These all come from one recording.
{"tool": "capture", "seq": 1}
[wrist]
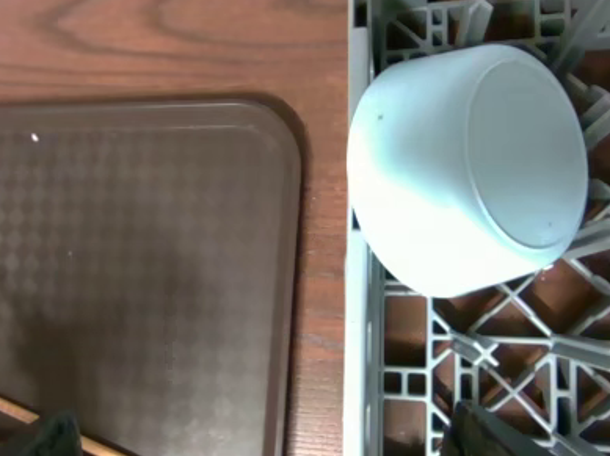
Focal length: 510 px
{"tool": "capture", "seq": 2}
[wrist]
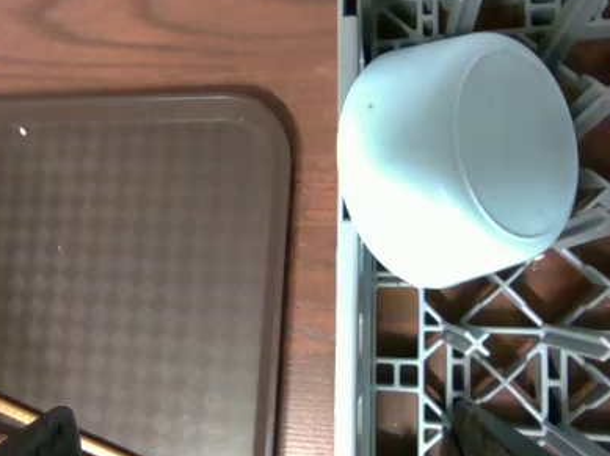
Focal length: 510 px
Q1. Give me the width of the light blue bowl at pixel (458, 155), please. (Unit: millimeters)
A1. 110 mm.

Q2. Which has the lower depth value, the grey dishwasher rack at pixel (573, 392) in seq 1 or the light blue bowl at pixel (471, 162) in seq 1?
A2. The light blue bowl.

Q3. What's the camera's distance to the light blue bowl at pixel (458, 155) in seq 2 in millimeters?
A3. 198 mm.

